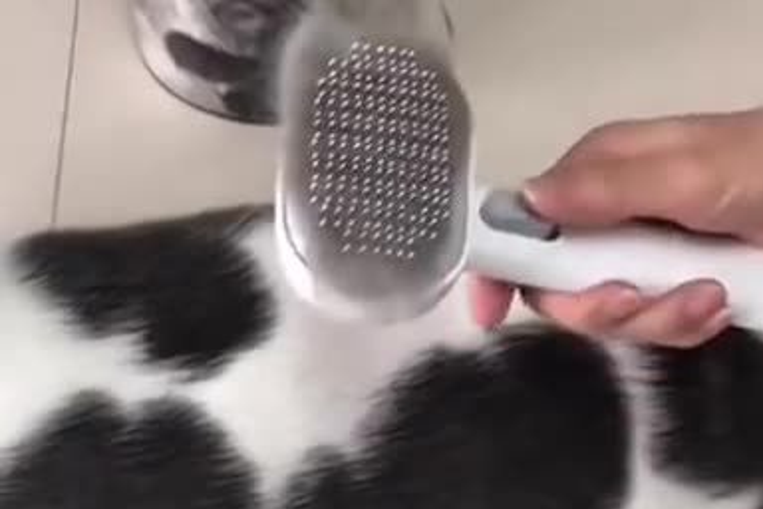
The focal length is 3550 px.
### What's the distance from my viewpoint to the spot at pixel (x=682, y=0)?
148.6 centimeters

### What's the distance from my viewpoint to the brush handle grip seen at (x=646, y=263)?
120.4 centimeters

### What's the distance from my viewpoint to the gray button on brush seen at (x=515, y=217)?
116.8 centimeters

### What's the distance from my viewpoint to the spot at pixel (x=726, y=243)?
122.9 centimeters

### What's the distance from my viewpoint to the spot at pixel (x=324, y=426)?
127.0 centimeters

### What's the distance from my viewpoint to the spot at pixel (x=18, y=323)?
127.5 centimeters

